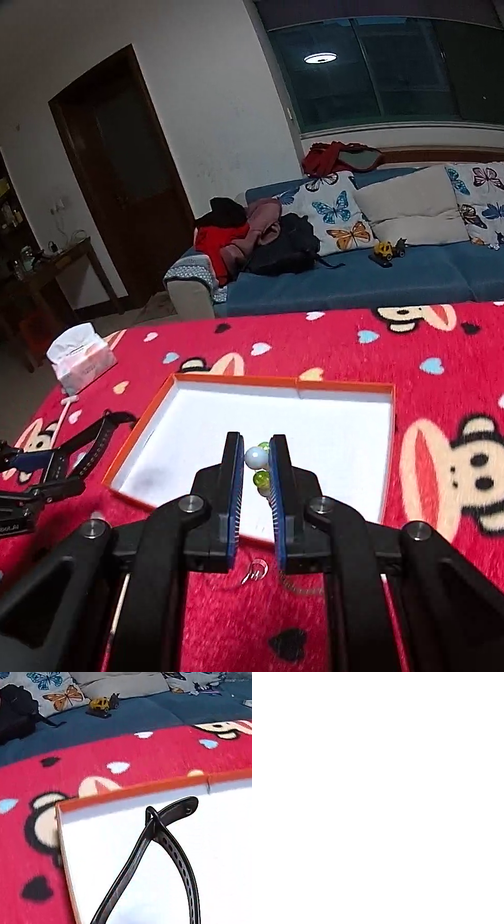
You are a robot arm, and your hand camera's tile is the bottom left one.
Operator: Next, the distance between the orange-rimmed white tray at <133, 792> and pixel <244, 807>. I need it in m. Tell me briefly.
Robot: The real-world distance between the orange-rimmed white tray at <133, 792> and pixel <244, 807> is approximately 0.139 m.
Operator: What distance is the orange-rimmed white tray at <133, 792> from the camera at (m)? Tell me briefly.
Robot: The orange-rimmed white tray at <133, 792> appears at a camera distance of 0.321 m.
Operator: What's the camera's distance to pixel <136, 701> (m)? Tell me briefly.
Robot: Pixel <136, 701> lies at roughly 1.600 m from the camera.
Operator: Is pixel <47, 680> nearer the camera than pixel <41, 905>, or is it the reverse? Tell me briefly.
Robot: Of pixel <41, 905> and pixel <47, 680>, the one nearer the lens is pixel <41, 905>.
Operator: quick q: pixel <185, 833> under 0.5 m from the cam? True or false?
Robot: true
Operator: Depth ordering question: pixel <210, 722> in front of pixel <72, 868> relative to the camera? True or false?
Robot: false
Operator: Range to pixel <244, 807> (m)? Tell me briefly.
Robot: The distance from the camera to pixel <244, 807> is 0.332 m.
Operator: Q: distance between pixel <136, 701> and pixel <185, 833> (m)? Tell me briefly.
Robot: The straight-line distance between pixel <136, 701> and pixel <185, 833> is 1.440 m.
